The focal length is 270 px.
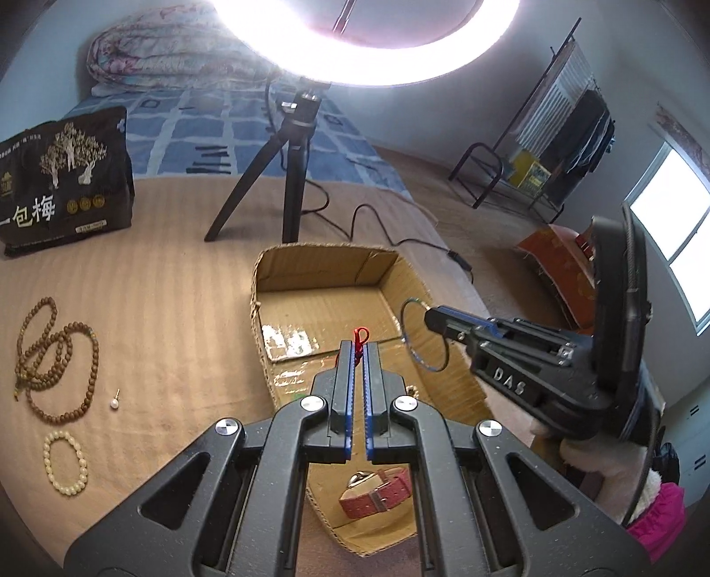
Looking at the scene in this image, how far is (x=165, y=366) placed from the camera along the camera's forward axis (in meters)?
0.187

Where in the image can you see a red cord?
[362, 335]

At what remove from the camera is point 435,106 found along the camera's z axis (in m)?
1.509

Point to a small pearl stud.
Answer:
(114,402)

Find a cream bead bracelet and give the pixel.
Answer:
(65, 462)

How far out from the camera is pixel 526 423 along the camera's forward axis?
30.0cm

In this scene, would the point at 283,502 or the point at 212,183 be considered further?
the point at 212,183

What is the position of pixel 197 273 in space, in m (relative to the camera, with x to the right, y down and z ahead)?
(-0.170, -0.007, 0.257)

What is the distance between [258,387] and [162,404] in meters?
0.090

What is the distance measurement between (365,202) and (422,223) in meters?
0.123

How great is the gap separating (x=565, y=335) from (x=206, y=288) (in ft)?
1.065

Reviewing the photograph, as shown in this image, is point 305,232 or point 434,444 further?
point 305,232

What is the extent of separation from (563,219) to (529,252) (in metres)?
1.609

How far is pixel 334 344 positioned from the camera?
0.264 m

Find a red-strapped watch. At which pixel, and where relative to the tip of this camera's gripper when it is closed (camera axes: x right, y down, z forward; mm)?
(377, 491), offset (14, 103, 9)

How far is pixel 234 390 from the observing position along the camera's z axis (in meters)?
0.204

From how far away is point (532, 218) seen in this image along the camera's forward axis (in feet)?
7.502

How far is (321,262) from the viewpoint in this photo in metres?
0.278

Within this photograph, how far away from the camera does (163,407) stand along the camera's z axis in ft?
0.543

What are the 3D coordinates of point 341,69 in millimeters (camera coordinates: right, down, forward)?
(-12, -167, 170)

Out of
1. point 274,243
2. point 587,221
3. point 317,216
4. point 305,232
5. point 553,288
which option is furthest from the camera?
point 587,221
